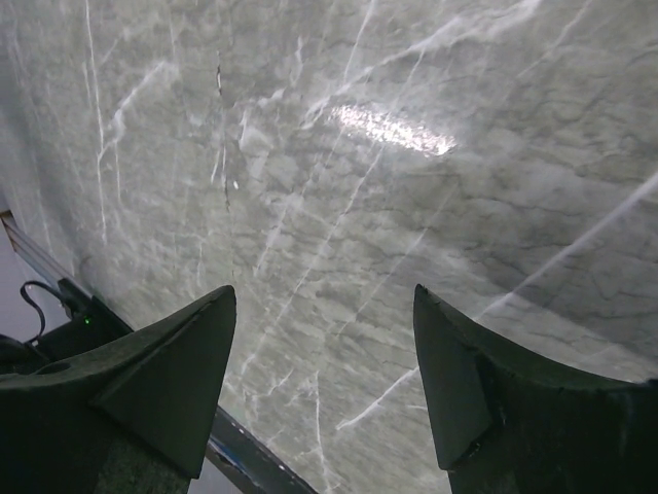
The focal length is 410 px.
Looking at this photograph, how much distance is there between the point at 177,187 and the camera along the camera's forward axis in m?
0.273

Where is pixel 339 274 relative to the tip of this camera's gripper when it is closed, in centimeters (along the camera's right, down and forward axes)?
(0.7, -0.3, 5.9)

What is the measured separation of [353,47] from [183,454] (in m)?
0.144

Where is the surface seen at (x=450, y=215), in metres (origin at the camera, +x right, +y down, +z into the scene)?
(0.044, -0.011, 0.156)

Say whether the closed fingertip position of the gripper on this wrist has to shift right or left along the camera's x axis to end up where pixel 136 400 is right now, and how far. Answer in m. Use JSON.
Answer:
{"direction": "left", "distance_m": 0.033}

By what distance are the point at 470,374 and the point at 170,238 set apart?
0.277 meters

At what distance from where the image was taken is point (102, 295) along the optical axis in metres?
0.486

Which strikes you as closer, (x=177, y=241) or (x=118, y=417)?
(x=118, y=417)

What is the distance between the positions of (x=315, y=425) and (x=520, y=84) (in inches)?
10.11

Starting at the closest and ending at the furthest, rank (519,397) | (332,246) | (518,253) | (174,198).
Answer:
(519,397), (518,253), (332,246), (174,198)

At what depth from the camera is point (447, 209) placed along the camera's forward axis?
0.156m

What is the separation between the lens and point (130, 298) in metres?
0.427

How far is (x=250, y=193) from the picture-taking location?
0.227m

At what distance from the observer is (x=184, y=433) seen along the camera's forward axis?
10.0cm

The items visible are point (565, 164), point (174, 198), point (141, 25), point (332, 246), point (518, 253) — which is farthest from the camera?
point (174, 198)

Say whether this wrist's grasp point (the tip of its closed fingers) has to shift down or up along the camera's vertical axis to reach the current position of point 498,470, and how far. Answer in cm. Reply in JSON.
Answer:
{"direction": "down", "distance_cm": 2.2}

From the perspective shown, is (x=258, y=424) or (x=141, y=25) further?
(x=258, y=424)

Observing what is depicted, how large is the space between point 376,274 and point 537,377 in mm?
126

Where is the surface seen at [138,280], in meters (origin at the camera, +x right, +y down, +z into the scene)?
(-0.193, 0.034, 0.390)

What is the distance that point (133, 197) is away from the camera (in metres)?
0.320

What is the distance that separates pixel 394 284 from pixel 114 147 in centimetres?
24.6

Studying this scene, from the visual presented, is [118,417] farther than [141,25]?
No

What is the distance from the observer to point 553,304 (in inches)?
5.72

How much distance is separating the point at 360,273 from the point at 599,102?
0.120 meters

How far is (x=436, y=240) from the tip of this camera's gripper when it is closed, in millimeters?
52

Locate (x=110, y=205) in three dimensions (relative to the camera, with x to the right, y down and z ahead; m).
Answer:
(-0.201, -0.035, 0.356)

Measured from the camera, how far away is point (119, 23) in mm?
236
